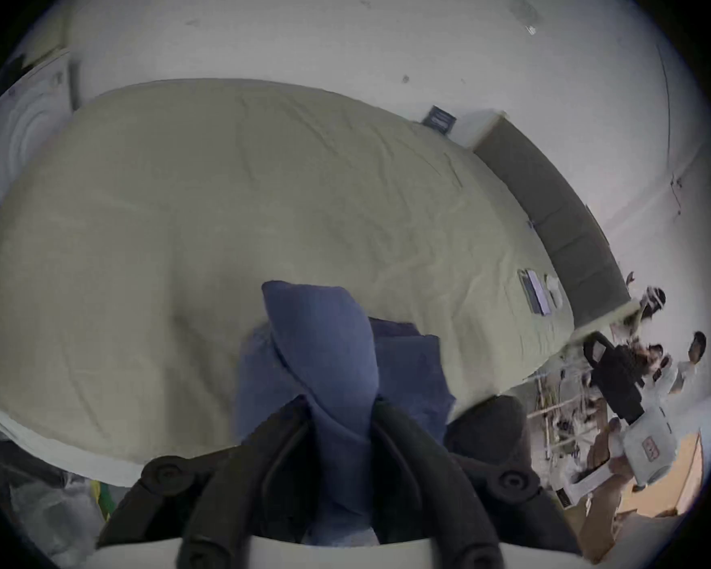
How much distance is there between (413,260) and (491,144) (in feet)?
3.79

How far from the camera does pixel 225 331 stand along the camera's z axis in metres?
0.22

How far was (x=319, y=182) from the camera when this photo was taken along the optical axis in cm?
38.8

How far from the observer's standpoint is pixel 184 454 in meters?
0.14

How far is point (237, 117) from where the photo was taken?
1.335ft

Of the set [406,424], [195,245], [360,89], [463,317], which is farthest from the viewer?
[360,89]

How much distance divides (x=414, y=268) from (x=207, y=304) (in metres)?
0.32

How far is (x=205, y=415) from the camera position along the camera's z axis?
17.3cm

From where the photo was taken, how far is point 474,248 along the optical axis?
0.52 m

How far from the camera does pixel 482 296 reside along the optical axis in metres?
0.45

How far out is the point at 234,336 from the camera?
0.733 ft

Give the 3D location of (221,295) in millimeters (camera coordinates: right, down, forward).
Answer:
(-154, 12, 236)

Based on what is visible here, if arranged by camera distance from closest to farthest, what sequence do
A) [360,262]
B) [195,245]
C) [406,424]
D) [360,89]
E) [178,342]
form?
[406,424] → [178,342] → [195,245] → [360,262] → [360,89]

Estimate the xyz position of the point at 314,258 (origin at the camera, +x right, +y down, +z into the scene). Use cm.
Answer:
(-5.7, -3.5, 31.0)

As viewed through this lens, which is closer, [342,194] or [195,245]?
[195,245]

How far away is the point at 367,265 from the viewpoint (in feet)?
1.13

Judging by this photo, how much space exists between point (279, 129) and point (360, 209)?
0.953ft

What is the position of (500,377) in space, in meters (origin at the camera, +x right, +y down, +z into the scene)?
(0.299, 0.186, 0.385)

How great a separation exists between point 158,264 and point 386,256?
1.091 ft

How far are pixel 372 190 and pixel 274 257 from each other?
260 mm

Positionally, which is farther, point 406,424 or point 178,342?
point 178,342

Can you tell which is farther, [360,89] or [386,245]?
[360,89]

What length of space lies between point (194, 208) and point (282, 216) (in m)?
0.14
